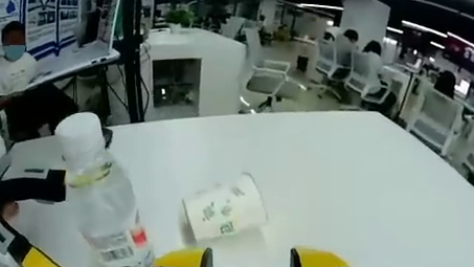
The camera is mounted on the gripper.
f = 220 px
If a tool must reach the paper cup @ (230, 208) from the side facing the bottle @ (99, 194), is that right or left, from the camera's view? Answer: Left.
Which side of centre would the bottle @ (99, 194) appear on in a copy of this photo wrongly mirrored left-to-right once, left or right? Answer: Right.
